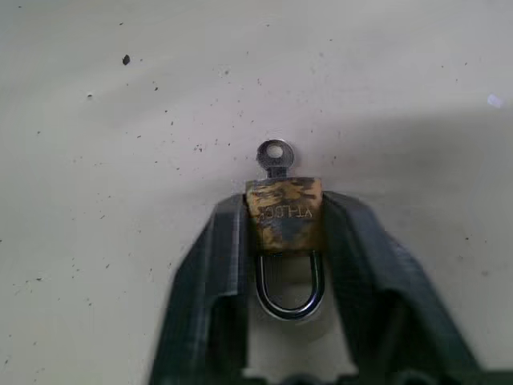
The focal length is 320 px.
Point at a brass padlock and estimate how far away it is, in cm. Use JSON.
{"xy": [285, 204], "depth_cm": 8.9}
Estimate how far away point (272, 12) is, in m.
0.135
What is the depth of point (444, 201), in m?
0.101
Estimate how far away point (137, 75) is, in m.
0.130
